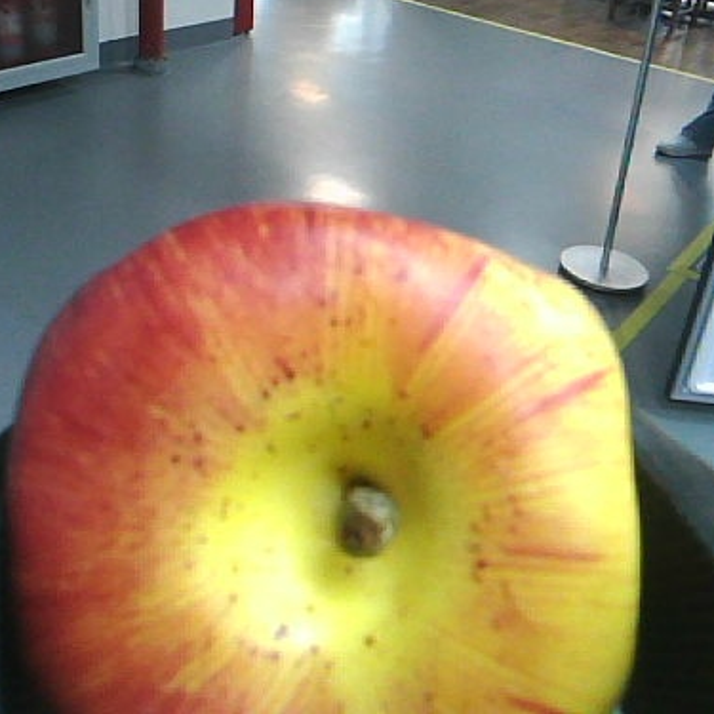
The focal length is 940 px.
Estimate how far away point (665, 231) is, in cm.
337.3
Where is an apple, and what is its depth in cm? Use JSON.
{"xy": [322, 467], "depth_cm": 9.5}
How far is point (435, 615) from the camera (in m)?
0.091
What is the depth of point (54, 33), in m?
3.786
